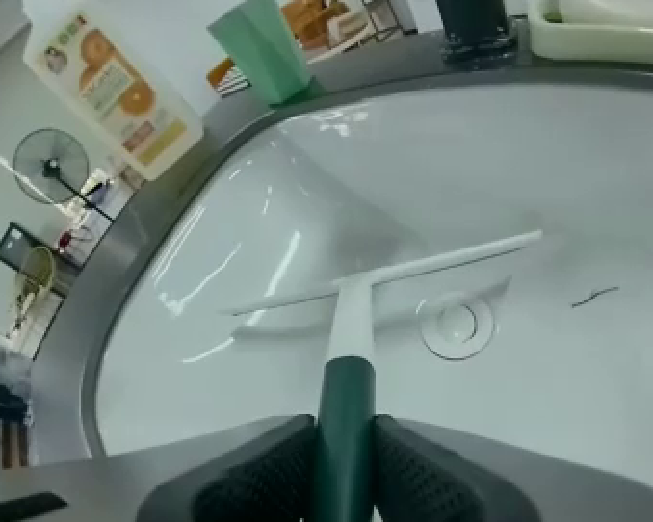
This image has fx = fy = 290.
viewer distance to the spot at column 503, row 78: 14.1 cm
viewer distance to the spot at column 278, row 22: 21.3 cm
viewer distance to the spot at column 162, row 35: 300.8 cm
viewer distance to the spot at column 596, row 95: 11.1 cm
